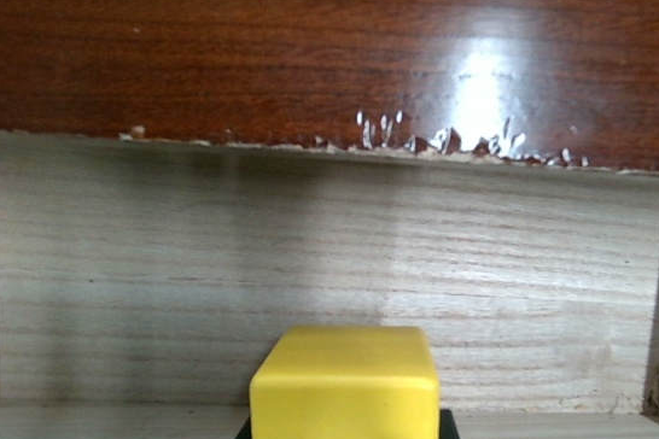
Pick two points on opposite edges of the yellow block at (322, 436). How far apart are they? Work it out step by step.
True size ~ 5.0 cm
Edges: (252, 436), (437, 436)
Size in pixels = 437 - 252 = 185 px
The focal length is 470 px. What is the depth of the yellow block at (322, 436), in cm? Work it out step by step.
Distance from the camera = focal length * true size / size in pixels = 470 * 5.0 / 185 = 12.7 cm
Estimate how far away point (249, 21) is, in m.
0.114
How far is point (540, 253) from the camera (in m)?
0.214
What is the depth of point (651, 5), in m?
0.122
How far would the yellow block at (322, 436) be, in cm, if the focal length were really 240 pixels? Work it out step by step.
Distance from the camera = focal length * true size / size in pixels = 240 * 5.0 / 185 = 6.5 cm
